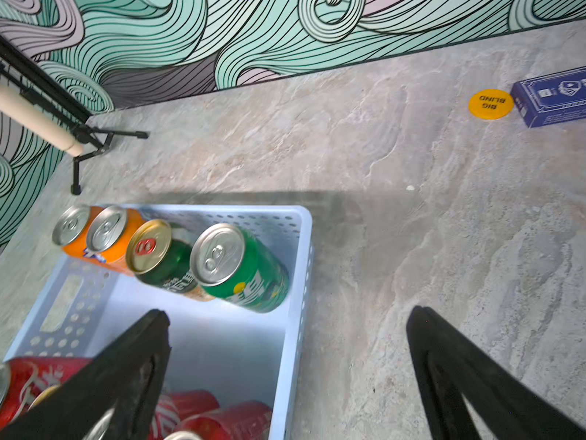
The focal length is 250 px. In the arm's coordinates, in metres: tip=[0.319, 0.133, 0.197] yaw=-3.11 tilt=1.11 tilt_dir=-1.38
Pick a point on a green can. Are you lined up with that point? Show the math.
Green can: at (243, 271)
Where the gripper would land, going straight down: (344, 389)
Offset right in the image ≈ -0.062 m
Offset up in the image ≈ 0.075 m
Image right, in the arm's axes = (cos(yaw), sin(yaw)) = (cos(-3.11), sin(-3.11)) = (-1.000, -0.032)
Image up, in the arm's axes = (-sin(yaw), cos(yaw)) = (0.032, -1.000)
Move = offset right · image right + offset up · image up = -0.062 · (-1.000, -0.032) + 0.075 · (0.032, -1.000) = (0.064, -0.073) m
New position = tip + move = (0.319, 0.133) + (0.064, -0.073) = (0.383, 0.060) m
Distance to move = √(0.064² + (-0.073)²) = 0.097 m
Lined up (within 0.02 m)? 0.097 ≥ 0.02, so no
